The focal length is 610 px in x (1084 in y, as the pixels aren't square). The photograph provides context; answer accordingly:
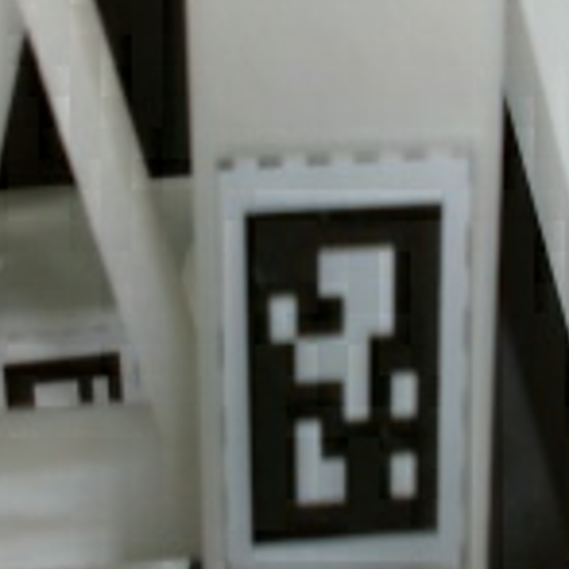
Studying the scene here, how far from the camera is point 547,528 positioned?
8.99 inches

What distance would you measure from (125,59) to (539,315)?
0.151 meters

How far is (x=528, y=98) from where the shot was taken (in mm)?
194

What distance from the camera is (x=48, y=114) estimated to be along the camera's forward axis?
0.201 m

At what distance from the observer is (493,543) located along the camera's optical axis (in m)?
0.228

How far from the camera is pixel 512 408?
0.222 m

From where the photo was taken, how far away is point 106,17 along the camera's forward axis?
19.8 cm

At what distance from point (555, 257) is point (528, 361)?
0.94 inches

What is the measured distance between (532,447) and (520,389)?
0.014 metres

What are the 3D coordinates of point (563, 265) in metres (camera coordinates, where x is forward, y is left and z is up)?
(0.206, -0.094, 0.004)

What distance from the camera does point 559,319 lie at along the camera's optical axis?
0.719ft

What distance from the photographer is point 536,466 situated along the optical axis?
225 millimetres

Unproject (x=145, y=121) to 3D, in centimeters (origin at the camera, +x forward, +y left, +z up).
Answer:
(20.2, 4.5, 3.0)

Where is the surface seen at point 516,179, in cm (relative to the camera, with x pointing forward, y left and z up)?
(21.2, -8.0, 2.0)

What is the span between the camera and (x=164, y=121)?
202mm
